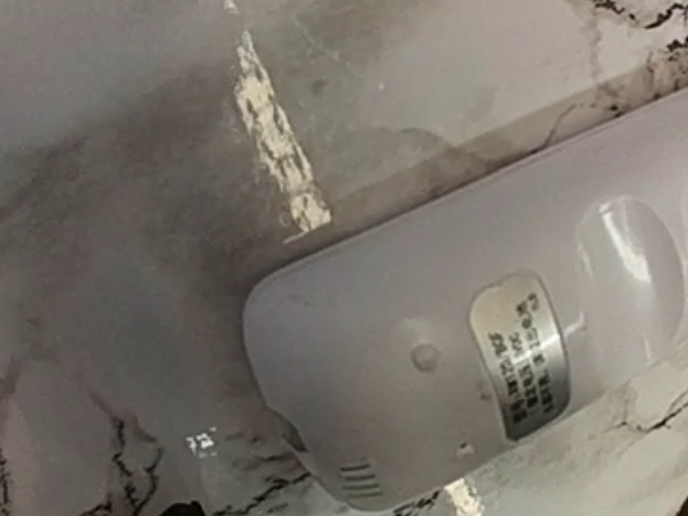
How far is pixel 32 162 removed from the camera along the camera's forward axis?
84 mm

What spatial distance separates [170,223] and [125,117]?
0.055ft

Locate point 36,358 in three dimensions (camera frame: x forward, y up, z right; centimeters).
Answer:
(9.2, -1.6, -4.9)

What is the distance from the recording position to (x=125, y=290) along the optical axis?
3.67 inches

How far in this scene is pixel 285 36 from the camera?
0.290 ft

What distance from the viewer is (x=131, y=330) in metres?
0.095

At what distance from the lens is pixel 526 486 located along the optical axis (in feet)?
0.413

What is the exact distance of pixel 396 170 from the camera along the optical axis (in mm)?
99

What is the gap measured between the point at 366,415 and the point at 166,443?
38 millimetres

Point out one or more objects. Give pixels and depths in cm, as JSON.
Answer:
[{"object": "white remote control", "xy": [523, 328], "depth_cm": 8.7}]

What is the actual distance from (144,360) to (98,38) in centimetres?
4.9

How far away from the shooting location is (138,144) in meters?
0.088

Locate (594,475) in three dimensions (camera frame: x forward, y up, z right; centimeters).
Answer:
(13.1, -5.0, 5.5)

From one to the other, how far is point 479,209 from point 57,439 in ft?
0.256

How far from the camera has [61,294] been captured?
91mm
